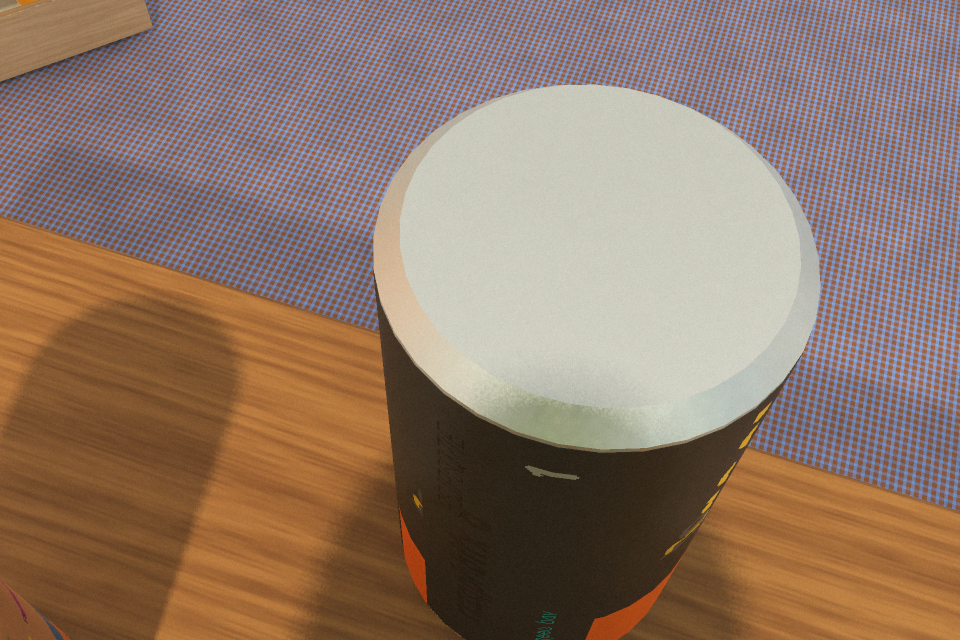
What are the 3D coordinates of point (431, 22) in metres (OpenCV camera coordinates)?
(-0.076, -0.465, 1.585)

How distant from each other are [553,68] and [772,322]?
57.21 inches

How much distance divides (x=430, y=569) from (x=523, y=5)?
59.41 inches

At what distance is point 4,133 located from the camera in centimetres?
143.9

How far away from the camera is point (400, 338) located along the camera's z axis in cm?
14.0

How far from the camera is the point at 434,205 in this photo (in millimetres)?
148

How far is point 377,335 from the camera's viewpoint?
0.278 metres

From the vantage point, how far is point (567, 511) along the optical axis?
15.2 centimetres

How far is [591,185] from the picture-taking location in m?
0.151

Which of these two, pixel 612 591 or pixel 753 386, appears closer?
pixel 753 386

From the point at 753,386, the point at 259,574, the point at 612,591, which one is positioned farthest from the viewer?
the point at 259,574

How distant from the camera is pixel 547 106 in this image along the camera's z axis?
159 millimetres

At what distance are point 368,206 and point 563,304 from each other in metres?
1.269

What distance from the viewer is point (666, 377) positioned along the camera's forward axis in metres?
0.134

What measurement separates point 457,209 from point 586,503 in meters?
0.047

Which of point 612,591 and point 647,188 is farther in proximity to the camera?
point 612,591

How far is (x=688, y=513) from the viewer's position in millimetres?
166

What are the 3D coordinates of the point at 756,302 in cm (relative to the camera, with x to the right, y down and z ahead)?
(3.8, -0.2, 14.1)

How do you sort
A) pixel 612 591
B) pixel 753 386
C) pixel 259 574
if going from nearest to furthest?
pixel 753 386 < pixel 612 591 < pixel 259 574

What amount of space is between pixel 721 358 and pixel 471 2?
1562mm

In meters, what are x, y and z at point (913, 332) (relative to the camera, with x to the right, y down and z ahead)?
(0.558, 0.016, 1.305)
